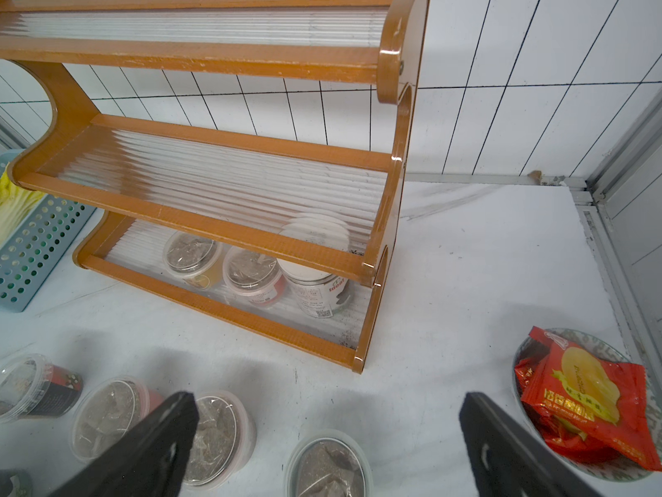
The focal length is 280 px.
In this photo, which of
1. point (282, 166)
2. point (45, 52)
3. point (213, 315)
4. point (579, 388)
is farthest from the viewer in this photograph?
point (213, 315)

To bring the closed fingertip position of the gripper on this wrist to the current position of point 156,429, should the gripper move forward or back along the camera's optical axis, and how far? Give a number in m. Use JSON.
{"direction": "back", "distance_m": 0.021}

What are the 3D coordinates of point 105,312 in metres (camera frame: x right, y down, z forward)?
(-0.352, 0.092, 0.429)

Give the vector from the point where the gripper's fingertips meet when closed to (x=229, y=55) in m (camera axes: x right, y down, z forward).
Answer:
(-0.064, -0.164, 0.079)

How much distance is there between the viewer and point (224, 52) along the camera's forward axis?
0.580 feet

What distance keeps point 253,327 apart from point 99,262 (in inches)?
12.09

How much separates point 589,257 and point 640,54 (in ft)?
0.77

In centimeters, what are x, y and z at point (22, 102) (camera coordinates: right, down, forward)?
(-61.9, -27.3, 54.7)

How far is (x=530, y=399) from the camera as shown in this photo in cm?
25.1

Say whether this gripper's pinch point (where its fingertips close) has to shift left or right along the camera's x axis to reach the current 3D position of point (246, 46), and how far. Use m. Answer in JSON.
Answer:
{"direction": "left", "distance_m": 0.054}

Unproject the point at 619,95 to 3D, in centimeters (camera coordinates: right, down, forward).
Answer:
(38.6, -19.0, 37.6)

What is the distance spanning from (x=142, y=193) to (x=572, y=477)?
1.346 feet

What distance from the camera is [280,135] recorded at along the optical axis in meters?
0.52

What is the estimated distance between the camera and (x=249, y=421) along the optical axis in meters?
0.30

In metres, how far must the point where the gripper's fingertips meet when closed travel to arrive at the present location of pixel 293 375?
0.28

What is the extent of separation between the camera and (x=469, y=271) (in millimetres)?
397

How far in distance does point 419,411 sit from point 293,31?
1.171ft

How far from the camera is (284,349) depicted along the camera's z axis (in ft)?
1.21

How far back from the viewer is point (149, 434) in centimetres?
7.3

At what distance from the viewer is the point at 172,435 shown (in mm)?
81

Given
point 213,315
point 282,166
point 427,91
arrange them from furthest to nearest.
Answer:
point 427,91 → point 213,315 → point 282,166

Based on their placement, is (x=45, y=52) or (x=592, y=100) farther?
(x=592, y=100)

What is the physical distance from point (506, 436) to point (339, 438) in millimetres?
218

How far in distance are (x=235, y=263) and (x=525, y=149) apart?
48.3 cm

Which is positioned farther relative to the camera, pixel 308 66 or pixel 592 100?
pixel 592 100

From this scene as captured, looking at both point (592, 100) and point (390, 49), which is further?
point (592, 100)

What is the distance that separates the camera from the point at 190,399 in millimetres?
91
